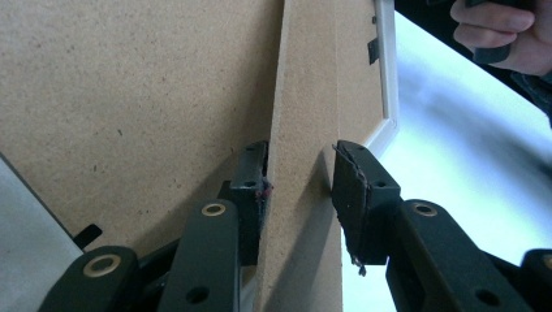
### What's the spatial distance between the point at x=165, y=143 and the point at x=249, y=44 in inches?
2.7 inches.

### Quick one: the point at x=494, y=18 or the point at x=249, y=44, which is farther out from the camera?
The point at x=494, y=18.

### I need to know if the point at x=238, y=94 is closer than 2.9 inches to the camera. Return a boolean.
False

